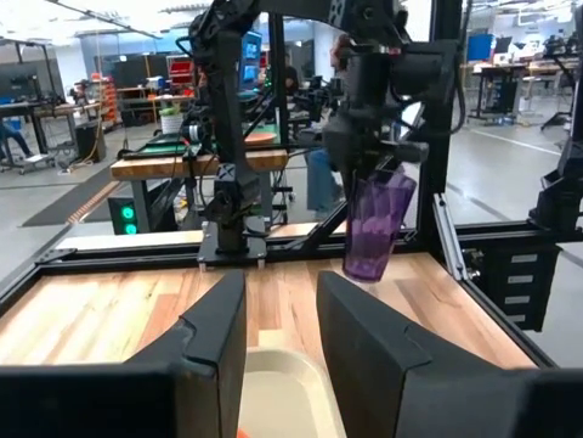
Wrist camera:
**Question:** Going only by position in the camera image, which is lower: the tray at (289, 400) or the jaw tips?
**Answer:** In the camera image, the tray at (289, 400) appears lower than the jaw tips.

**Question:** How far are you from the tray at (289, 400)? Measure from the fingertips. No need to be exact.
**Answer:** Close to 0.36 m.

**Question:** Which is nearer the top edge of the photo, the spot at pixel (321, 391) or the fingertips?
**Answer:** The fingertips are nearer the top of the photo than the spot at pixel (321, 391).

